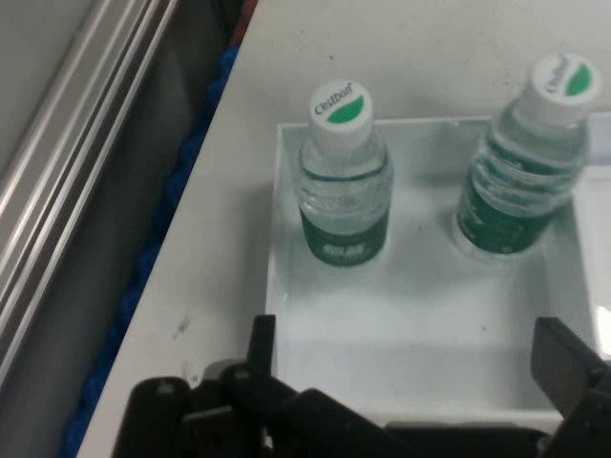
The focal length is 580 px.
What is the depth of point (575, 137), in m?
0.303
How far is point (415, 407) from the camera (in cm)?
40.0
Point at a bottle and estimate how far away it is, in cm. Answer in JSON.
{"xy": [345, 166], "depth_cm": 30.5}
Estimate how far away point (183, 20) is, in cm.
79.9
